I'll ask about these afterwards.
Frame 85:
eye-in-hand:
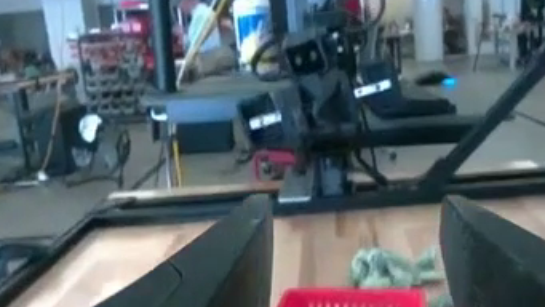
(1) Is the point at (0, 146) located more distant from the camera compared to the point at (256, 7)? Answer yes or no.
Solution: yes
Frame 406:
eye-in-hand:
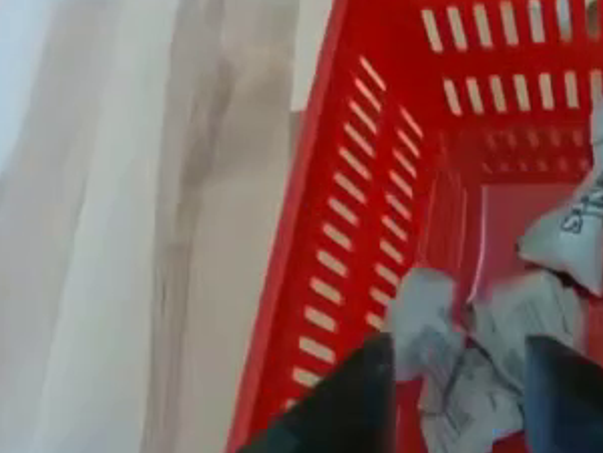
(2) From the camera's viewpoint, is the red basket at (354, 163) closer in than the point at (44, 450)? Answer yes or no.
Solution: yes
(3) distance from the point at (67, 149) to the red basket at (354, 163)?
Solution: 0.16 metres
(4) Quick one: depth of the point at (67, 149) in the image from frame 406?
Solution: 0.28 metres
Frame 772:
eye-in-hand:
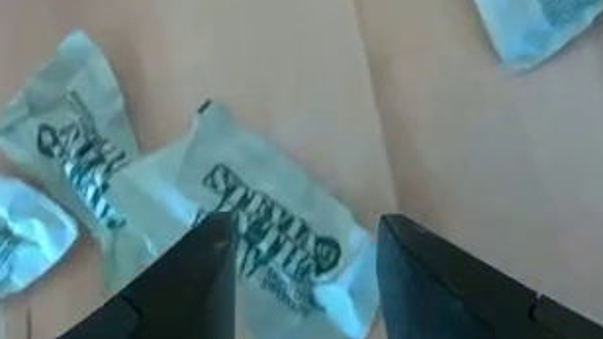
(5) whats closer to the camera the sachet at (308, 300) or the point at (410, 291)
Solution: the point at (410, 291)
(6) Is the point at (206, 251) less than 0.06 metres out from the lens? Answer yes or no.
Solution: no
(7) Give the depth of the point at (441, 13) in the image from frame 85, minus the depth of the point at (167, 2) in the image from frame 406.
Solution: 3.66 metres
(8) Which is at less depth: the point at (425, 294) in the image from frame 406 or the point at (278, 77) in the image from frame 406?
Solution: the point at (425, 294) in the image from frame 406
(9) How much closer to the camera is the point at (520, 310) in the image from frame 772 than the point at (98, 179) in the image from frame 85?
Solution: 4.04 metres
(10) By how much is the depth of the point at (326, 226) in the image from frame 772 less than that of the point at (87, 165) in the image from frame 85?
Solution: 4.27 metres
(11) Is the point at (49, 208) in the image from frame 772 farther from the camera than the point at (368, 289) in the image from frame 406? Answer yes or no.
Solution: no
